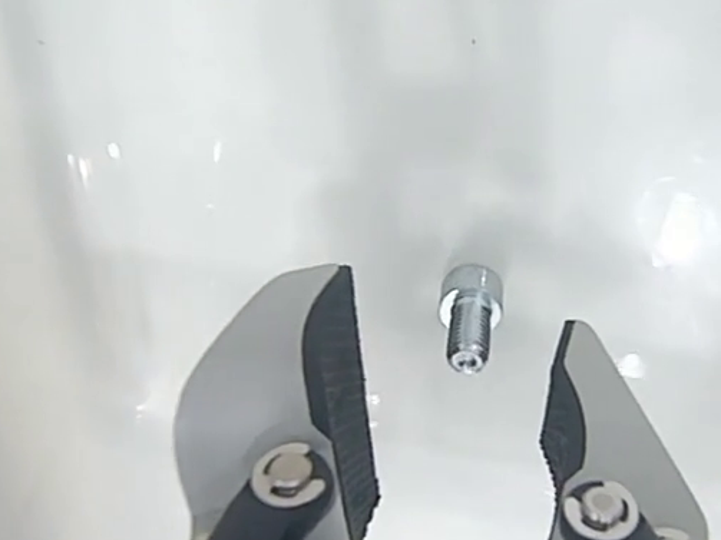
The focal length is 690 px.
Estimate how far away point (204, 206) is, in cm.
13.1
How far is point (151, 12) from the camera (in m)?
0.108
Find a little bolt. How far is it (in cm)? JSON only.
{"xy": [472, 322], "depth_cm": 13.0}
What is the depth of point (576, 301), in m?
0.140
